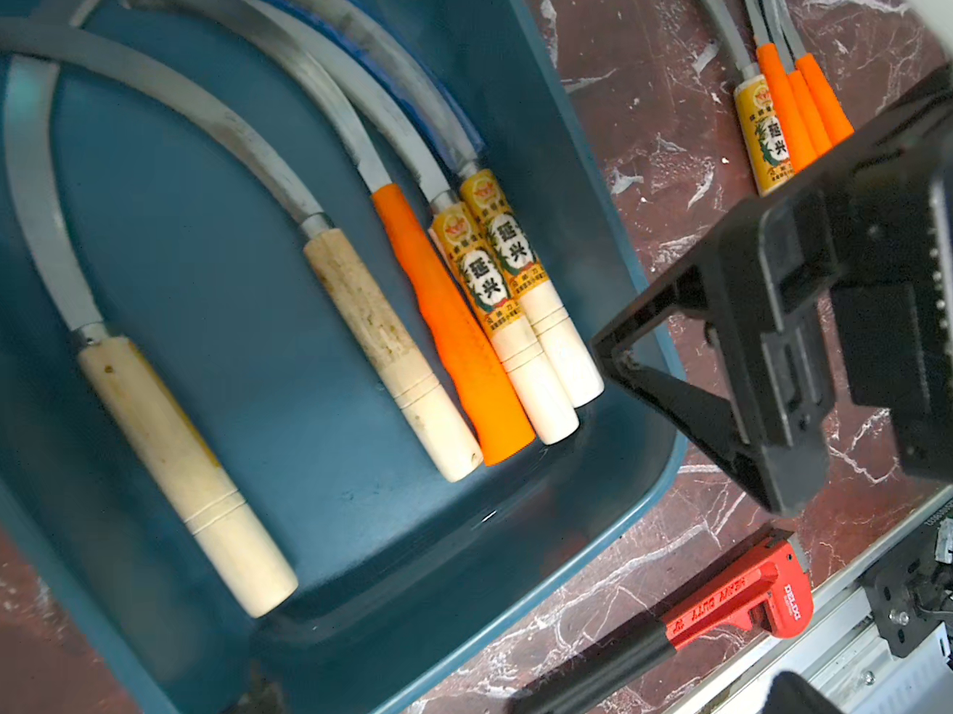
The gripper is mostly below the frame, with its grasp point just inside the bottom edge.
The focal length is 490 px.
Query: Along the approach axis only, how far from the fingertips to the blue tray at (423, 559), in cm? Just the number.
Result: 13.4
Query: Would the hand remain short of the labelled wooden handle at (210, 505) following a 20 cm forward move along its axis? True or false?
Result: False
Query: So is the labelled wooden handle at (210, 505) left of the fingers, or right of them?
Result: left
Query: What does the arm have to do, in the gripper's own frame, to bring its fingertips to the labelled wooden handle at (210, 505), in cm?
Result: 13.5 to the left, then 3.8 down, then 10.9 forward
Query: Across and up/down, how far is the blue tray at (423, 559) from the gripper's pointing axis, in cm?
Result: 5.3 to the left, then 9.0 down
